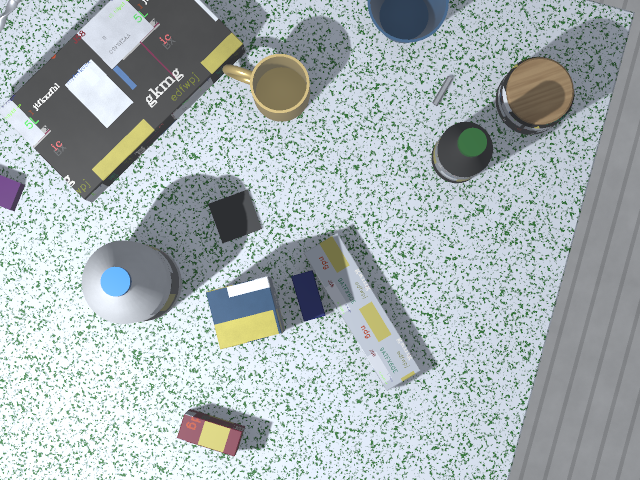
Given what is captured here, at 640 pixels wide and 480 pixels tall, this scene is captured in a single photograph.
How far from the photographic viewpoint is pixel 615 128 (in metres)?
3.12

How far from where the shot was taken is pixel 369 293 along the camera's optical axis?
2147 millimetres

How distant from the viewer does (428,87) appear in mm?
2195

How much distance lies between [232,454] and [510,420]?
33.5 cm

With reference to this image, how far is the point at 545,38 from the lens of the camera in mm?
2196

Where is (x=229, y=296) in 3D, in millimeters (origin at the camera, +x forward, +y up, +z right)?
(1983, -60, -96)

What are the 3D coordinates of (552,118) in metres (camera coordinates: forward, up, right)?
(2.083, 0.136, 0.260)

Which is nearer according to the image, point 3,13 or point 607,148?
point 3,13

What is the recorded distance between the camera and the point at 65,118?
2.12 metres

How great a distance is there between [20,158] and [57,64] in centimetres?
13.9

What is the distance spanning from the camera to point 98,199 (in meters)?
2.19

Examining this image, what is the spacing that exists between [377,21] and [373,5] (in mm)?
22

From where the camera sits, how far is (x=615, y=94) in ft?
10.25

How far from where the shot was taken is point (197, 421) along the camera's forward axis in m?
2.10

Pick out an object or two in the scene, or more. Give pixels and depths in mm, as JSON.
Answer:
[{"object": "tile", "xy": [235, 216], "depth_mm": 2185}, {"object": "box", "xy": [362, 311], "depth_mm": 2146}]

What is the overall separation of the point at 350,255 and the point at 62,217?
1.125ft

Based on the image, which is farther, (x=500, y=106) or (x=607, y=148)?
(x=607, y=148)

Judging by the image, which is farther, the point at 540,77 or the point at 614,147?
the point at 614,147
